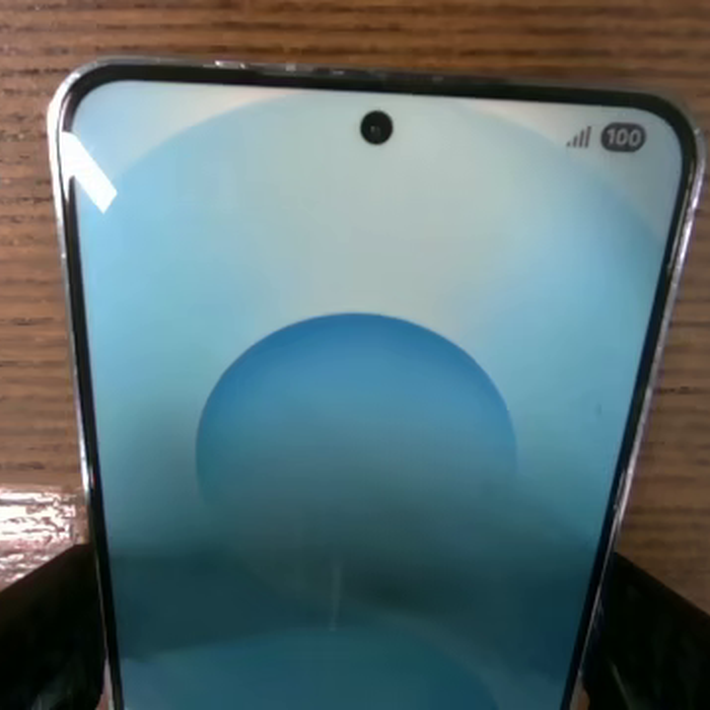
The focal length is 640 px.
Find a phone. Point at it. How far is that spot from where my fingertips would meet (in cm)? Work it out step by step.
Where the fingertips would meet: pixel (343, 583), depth ≈ 9.5 cm
Phone: pixel (377, 245), depth ≈ 7.2 cm
Forward = object depth − fingertip depth = 7.2 − 9.5 = -2.3 cm
Right of the fingertips ≈ 0.4 cm
Down from the fingertips ≈ -4.6 cm
Total distance = √(forward² + right² + down²) = √((-2.3)² + 0.4² + (-4.6)²) = 5.2 cm
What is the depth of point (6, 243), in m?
0.083
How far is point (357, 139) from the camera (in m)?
0.068
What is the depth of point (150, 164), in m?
0.069
